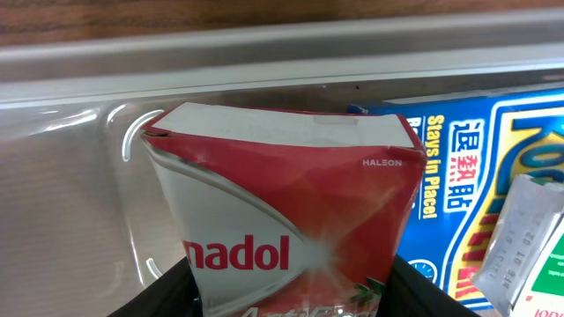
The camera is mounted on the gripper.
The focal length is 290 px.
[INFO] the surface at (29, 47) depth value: 12.4 centimeters
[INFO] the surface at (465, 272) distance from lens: 12.5 centimeters
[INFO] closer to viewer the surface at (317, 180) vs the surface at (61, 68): The surface at (317, 180)
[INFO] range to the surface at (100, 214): 14.6 centimeters
